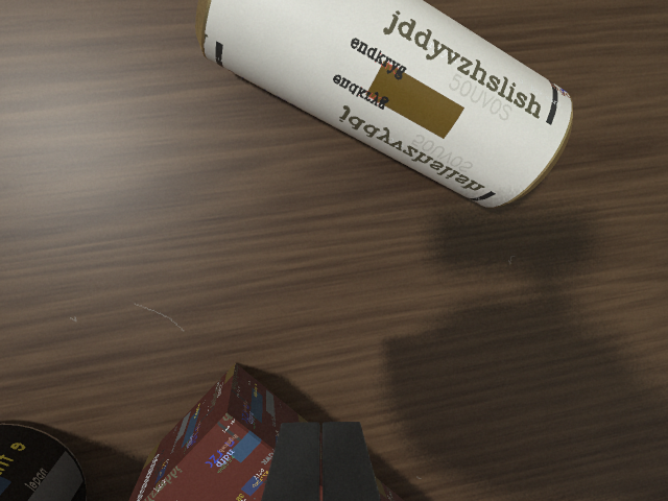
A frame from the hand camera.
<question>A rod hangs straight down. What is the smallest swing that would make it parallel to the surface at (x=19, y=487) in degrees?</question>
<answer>approximately 0 deg</answer>
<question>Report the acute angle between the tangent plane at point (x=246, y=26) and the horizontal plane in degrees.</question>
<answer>approximately 38 deg</answer>
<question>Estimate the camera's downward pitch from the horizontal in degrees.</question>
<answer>approximately 78 deg</answer>
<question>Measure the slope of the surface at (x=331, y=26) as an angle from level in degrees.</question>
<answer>approximately 12 deg</answer>
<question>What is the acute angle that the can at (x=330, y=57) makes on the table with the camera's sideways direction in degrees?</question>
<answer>approximately 26 deg</answer>
